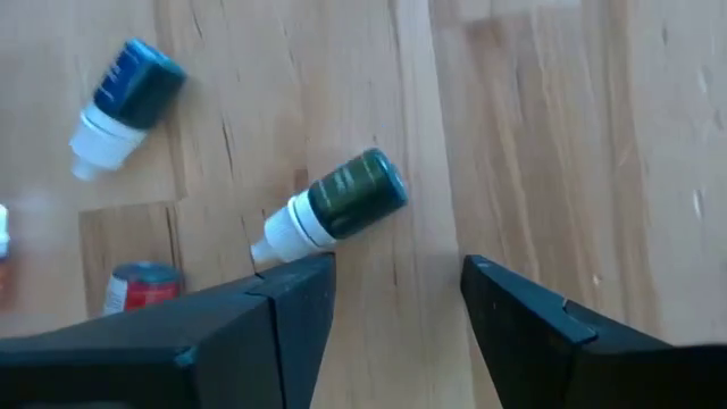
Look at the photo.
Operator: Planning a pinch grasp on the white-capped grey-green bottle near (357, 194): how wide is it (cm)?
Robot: 2
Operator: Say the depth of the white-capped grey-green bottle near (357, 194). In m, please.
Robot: 0.10
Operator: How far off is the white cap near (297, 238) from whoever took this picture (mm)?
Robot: 111
